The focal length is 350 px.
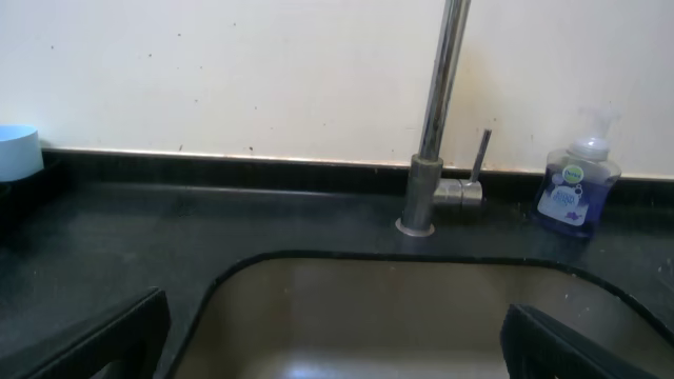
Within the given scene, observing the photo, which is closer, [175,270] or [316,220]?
[175,270]

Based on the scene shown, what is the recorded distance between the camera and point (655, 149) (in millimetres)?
520

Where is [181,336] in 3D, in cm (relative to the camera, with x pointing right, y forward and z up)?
(-12.7, 28.3, -11.8)

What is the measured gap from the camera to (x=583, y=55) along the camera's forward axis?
459 mm

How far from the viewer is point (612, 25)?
1.454 ft

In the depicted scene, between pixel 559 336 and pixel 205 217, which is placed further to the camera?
pixel 205 217

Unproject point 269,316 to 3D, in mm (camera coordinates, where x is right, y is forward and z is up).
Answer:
(-80, 415, -149)

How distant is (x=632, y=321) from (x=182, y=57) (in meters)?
0.599

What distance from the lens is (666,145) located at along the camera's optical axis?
0.518 m

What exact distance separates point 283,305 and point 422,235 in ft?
0.628

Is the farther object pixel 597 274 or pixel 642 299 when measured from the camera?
pixel 597 274

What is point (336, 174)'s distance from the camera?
51.4cm

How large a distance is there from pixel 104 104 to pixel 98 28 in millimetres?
99

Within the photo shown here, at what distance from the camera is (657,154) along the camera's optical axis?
524 mm

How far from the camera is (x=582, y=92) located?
0.481 meters

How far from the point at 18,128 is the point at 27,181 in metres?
0.097

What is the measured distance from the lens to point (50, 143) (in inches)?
19.67

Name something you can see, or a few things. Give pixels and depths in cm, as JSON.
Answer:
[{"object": "blue soap bottle", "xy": [578, 189], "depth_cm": 42.7}, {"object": "faucet", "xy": [442, 116], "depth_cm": 37.3}]
